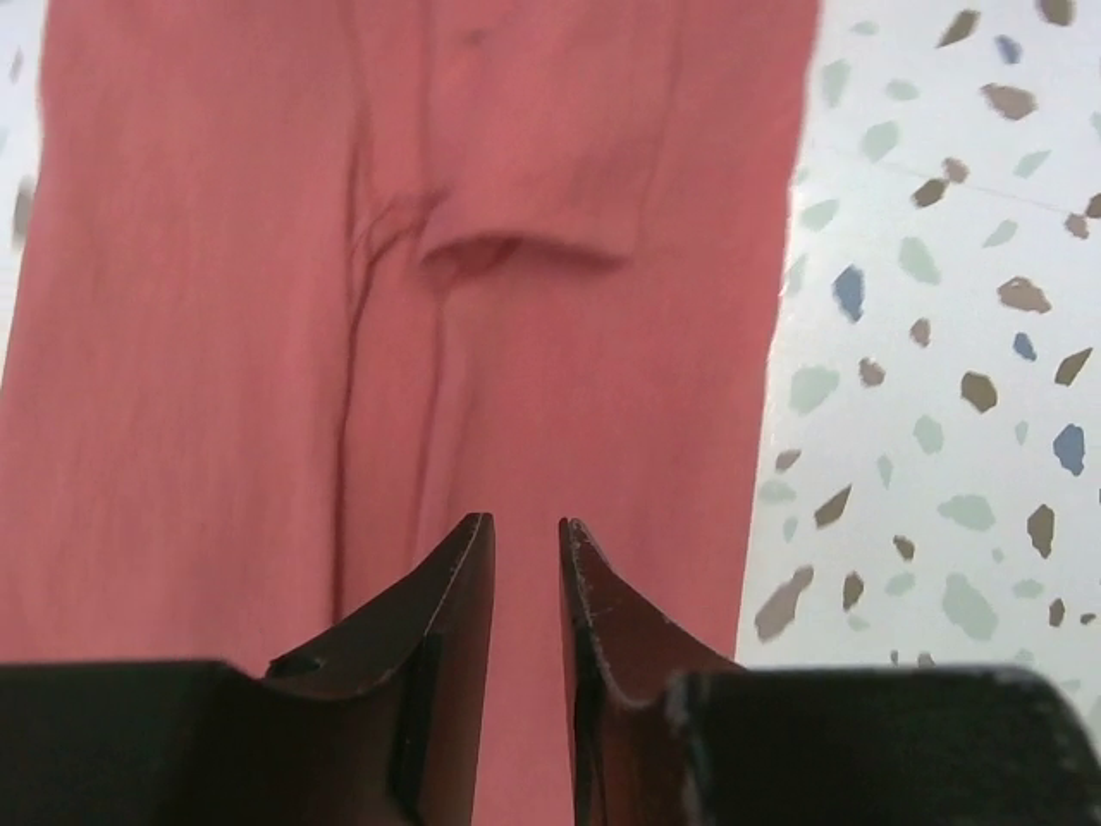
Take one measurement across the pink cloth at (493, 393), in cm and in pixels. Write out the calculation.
Actual size ≈ 25.4 cm
Edges: (12, 332), (758, 427)
Size in pixels = √((758 − 12)² + (427 − 332)²) = 752 px
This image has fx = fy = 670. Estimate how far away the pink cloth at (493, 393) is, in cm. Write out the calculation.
Depth = focal length × actual size / size in pixels = 670 × 25.4 / 752 = 22.6 cm
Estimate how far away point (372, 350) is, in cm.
23.0
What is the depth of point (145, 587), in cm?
22.5
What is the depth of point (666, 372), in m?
0.24
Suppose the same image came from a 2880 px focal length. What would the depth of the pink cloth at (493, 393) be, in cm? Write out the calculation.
Depth = focal length × actual size / size in pixels = 2880 × 25.4 / 752 = 97.3 cm
